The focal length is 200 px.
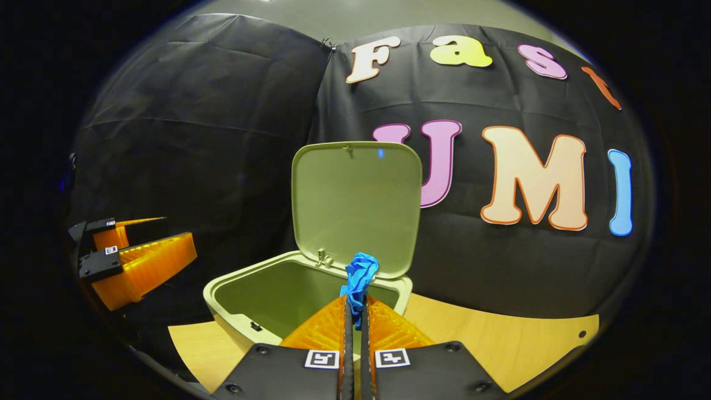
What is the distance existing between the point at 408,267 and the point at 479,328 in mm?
407

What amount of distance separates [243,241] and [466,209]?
80.9 cm

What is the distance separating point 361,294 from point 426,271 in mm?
512

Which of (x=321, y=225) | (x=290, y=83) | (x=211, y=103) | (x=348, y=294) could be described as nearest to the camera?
(x=348, y=294)

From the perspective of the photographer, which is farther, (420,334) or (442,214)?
(442,214)

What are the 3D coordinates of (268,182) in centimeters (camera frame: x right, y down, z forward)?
(-35.1, -8.4, 72.9)

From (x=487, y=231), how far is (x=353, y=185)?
424mm

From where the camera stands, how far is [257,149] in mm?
649

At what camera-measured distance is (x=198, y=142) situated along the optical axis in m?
0.513

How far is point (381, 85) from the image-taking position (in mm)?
662

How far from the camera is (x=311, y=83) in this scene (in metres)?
0.798

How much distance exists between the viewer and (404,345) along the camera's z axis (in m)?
0.067

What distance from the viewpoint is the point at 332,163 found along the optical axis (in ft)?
0.856

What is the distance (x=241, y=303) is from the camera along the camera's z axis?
192 mm

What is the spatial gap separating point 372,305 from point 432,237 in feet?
1.583

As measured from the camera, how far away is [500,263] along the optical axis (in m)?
0.409

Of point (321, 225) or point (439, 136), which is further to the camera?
point (439, 136)

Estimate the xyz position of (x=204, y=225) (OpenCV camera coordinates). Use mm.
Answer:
(-572, 100, 571)

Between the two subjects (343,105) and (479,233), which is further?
(343,105)

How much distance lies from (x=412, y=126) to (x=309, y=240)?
1.716ft

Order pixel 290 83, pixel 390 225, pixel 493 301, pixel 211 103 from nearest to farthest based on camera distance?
pixel 390 225 < pixel 493 301 < pixel 211 103 < pixel 290 83

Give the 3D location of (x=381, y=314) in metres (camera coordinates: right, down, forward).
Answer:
(0.016, 0.081, 0.101)

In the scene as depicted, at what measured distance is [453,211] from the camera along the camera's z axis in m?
0.505
